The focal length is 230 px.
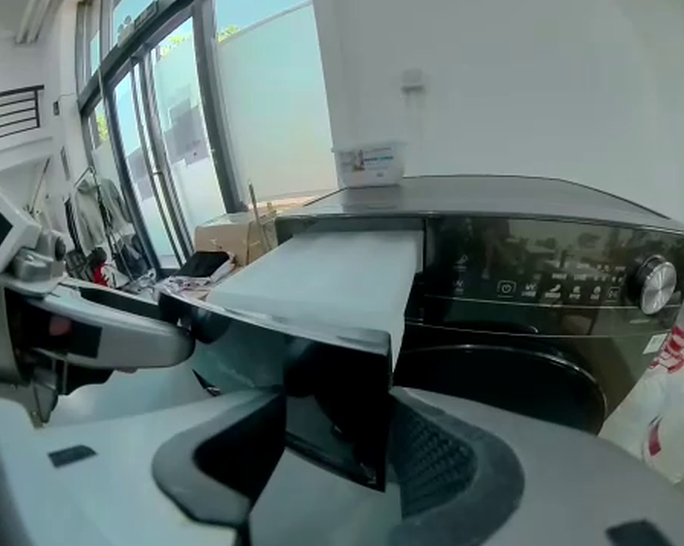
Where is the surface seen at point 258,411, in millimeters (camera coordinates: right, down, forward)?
(-29, 48, 69)

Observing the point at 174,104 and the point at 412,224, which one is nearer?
the point at 412,224

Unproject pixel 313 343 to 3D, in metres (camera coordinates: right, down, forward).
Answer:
(-0.011, 0.028, 0.087)

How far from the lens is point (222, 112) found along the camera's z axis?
132.7cm

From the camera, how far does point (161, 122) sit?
59.10 inches

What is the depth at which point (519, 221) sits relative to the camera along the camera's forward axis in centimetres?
18.4

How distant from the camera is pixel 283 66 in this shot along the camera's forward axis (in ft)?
3.576

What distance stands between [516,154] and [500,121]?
0.501 ft

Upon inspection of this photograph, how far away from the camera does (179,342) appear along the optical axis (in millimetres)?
125

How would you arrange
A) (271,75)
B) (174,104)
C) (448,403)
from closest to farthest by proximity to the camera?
1. (448,403)
2. (271,75)
3. (174,104)

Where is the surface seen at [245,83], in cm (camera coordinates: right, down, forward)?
(-63.2, -125.7, 119.4)

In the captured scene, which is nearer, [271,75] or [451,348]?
[451,348]

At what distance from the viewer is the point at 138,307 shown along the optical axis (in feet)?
0.552

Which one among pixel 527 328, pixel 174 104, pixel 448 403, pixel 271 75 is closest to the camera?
pixel 448 403

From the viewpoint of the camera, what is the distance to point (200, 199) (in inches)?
68.47

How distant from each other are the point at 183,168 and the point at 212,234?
98.3 cm

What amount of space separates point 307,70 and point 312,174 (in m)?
0.624

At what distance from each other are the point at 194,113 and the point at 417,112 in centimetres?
165.1

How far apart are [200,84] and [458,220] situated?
6.512 feet

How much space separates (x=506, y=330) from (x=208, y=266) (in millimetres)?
1257

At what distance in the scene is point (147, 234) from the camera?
2.161 metres

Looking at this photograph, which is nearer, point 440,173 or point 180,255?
point 440,173

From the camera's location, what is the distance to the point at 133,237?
2.103 meters
